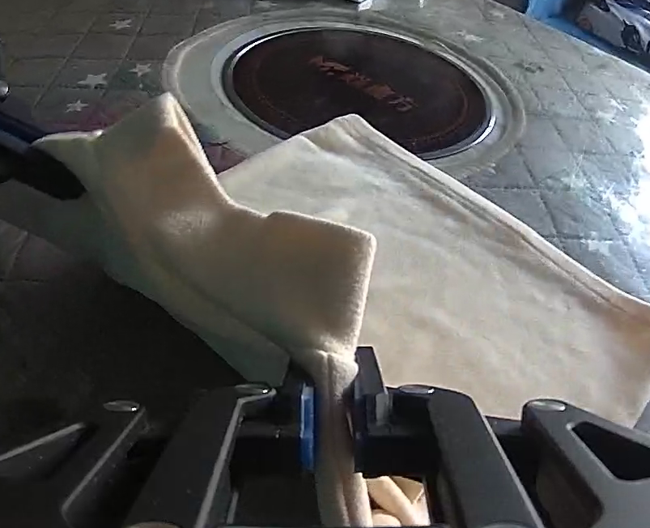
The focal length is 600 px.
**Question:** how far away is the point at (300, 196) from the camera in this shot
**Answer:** 0.384 m

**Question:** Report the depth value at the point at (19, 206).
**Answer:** 0.242 m

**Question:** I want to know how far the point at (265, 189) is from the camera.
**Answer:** 0.382 m

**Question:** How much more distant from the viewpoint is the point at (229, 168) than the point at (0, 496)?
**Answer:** 0.353 m

